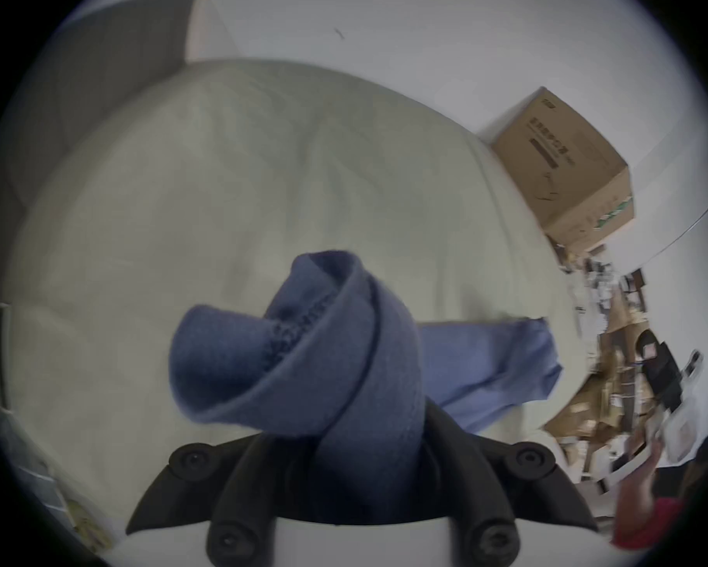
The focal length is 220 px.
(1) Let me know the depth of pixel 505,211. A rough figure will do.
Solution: 55 centimeters
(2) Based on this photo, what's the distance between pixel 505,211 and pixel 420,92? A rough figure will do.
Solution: 65 centimeters
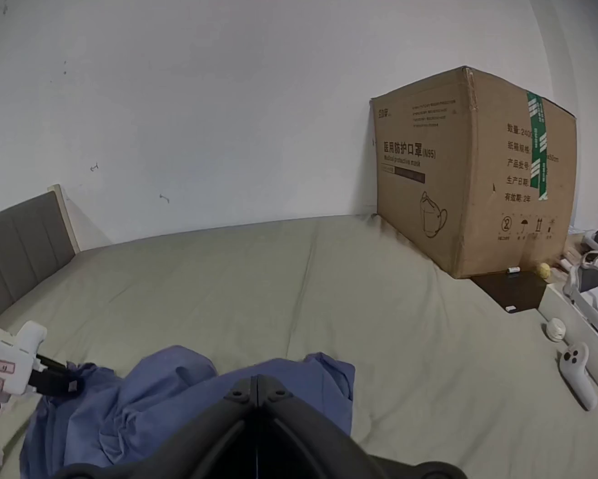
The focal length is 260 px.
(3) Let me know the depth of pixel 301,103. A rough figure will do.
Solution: 97 centimeters
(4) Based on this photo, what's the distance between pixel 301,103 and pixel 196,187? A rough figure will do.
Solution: 56 centimeters
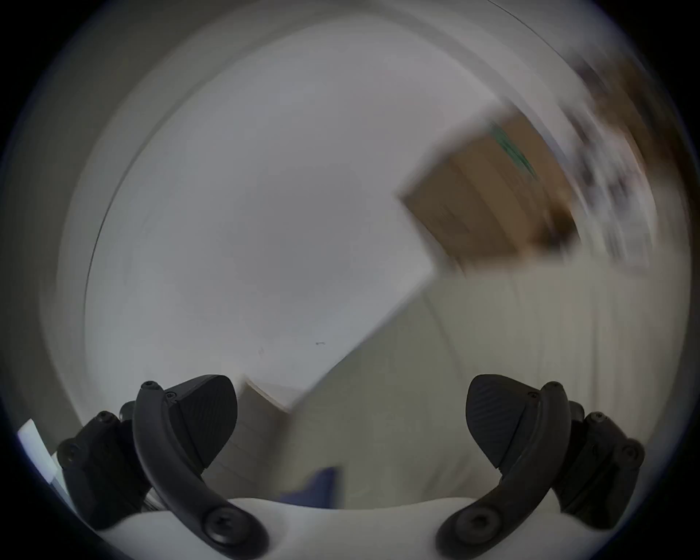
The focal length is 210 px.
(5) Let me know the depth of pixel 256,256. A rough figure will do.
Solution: 112 centimeters
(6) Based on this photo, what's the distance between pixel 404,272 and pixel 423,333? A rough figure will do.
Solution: 55 centimeters
